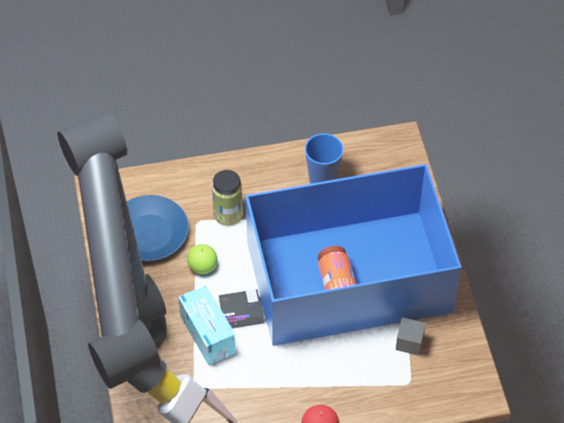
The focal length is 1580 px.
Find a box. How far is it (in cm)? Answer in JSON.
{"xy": [241, 308], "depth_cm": 321.8}
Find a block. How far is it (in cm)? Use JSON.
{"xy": [410, 337], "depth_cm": 315.7}
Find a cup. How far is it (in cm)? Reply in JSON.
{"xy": [323, 157], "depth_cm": 342.0}
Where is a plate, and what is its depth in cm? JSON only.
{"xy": [157, 226], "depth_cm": 336.5}
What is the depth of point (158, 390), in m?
2.78
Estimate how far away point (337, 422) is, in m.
3.04
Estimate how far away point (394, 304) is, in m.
3.17
